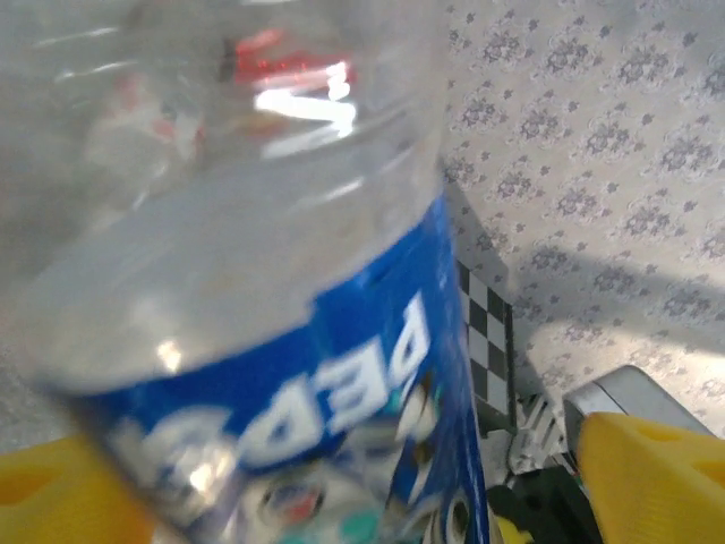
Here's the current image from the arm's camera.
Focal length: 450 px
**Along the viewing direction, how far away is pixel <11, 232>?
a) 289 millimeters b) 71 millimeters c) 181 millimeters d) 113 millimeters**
c

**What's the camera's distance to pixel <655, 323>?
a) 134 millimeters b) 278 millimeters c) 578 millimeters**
c

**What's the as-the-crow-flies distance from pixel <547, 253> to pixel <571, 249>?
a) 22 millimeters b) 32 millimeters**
b

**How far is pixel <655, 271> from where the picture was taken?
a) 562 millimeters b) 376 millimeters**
a

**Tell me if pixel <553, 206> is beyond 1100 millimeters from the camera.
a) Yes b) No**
b

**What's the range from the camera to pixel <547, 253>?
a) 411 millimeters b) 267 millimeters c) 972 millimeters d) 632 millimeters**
d

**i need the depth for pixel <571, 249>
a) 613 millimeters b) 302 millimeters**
a

